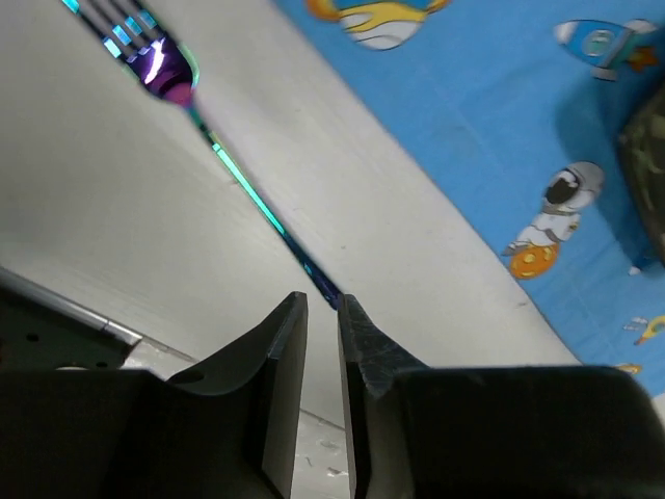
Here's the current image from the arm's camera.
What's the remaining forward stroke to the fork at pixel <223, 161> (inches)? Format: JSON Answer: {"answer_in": 3.0}
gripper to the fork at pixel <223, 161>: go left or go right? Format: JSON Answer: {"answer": "left"}
